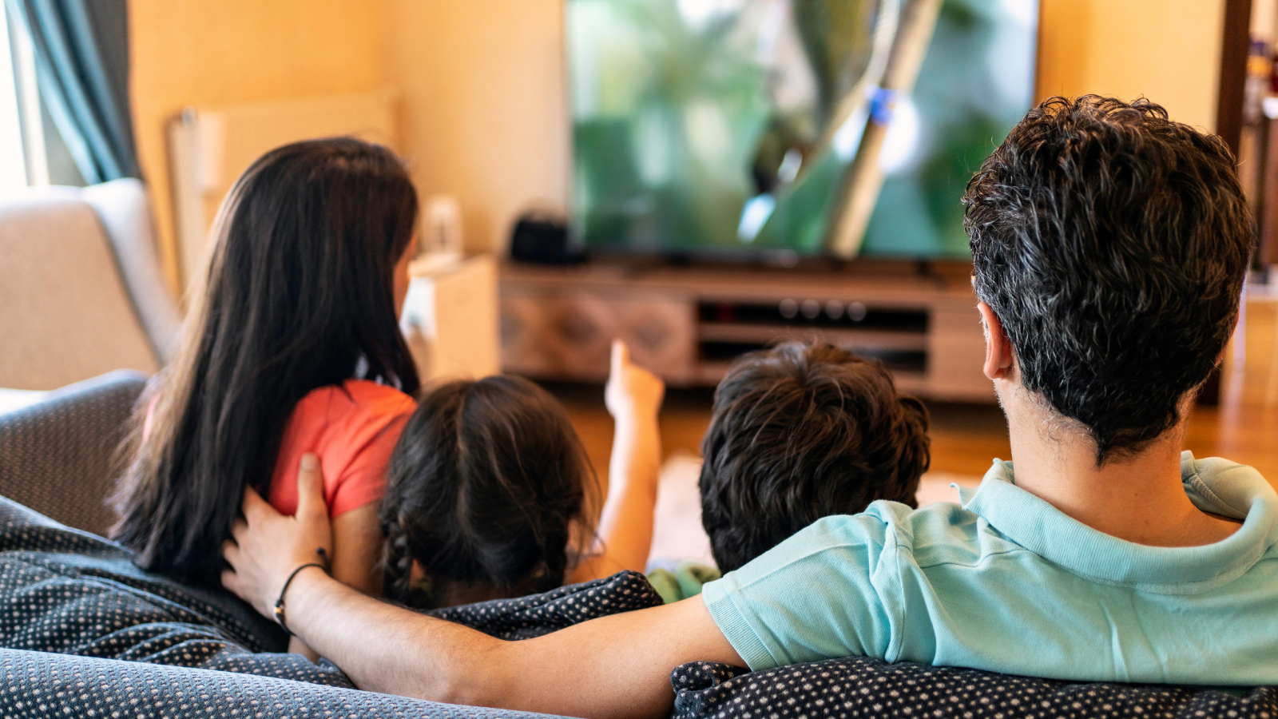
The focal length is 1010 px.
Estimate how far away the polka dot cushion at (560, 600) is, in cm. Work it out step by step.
Edges: (435, 617), (644, 574)
Physical size: about 19.2 cm
Size in the image = sqrt((644 - 435)^2 + (617 - 574)^2) = 213 px
Distance = focal length * physical size / size in the image = 1010 * 19.2 / 213 = 91.0 cm
